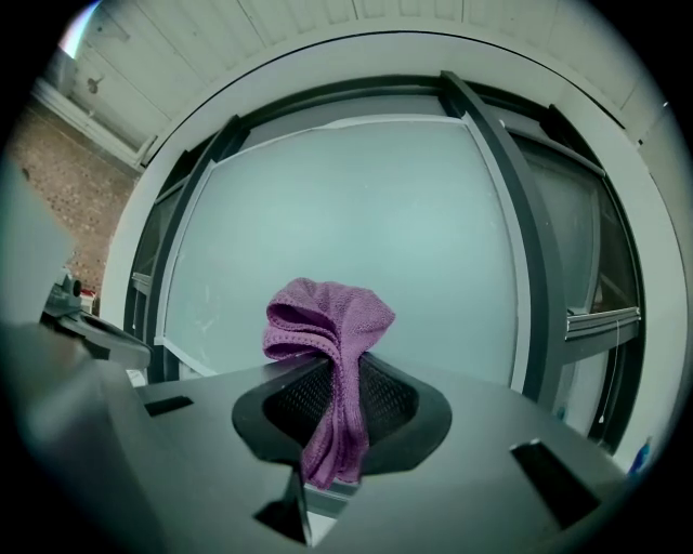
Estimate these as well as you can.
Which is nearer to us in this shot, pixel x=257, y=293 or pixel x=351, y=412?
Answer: Pixel x=351, y=412
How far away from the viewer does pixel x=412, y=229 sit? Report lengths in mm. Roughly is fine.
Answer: 454 millimeters
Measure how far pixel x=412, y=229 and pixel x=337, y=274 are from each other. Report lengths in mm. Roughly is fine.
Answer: 256 millimeters
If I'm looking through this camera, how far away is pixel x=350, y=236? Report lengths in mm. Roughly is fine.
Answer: 492 millimeters
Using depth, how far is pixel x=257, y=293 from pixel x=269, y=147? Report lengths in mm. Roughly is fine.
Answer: 828 millimeters
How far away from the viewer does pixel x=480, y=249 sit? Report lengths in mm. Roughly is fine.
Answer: 396 millimeters
